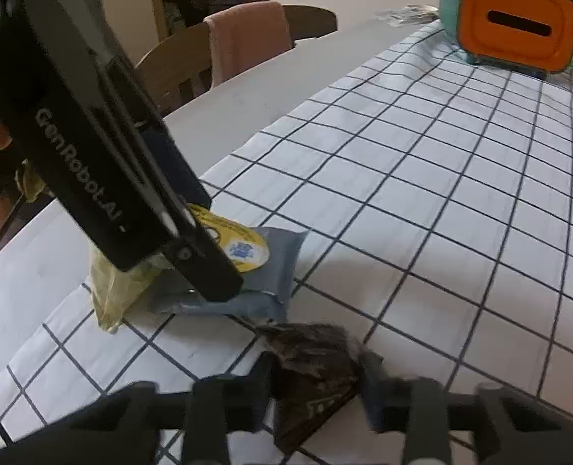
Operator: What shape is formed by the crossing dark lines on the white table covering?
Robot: Square
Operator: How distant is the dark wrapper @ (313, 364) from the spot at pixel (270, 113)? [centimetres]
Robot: 27.9 centimeters
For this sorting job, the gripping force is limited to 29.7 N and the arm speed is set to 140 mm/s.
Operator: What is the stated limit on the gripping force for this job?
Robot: 29.7 N
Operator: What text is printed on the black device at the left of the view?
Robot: The text on the black device reads "GenRobot.AI".
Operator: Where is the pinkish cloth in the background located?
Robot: Over the back of a chair
